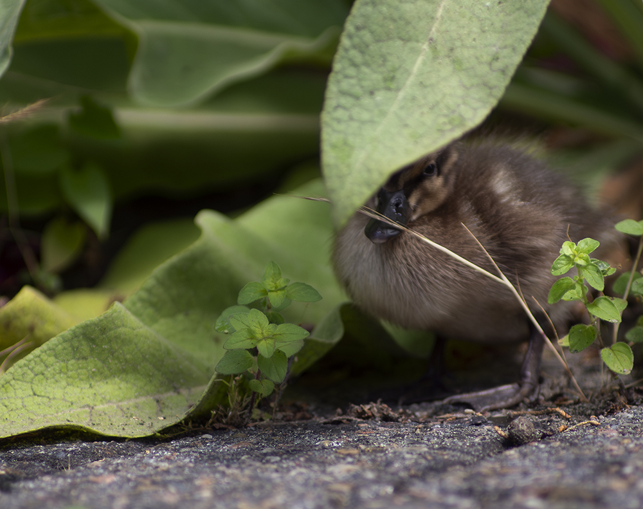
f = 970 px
Query: Work out how far the duckling is from the camera's viewpoint. (in m)
Result: 0.34m.
Query: Does the oregano sprig near (x=263, y=331) fall at a range of less than 0.18m from the camera? (Y/N)
Result: N.
Query: Now determine: pixel (x=198, y=11) or the dry grass stem near (x=477, y=268), which is farther from the camera?
Result: Pixel (x=198, y=11).
Query: how far away is pixel (x=137, y=408) from the camera in this shot
(in m)
Result: 0.32m.
Query: Estimate how far the dry grass stem near (x=477, y=268) lies from the oregano sprig near (x=263, y=331) in the physical scene. (in m)
Result: 0.07m.
Query: Guess how far pixel (x=458, y=210) is from the lens. (in m)
Result: 0.34m.
Query: Checking: how far is pixel (x=623, y=132) from my camera right now? (in m)
Result: 0.50m.
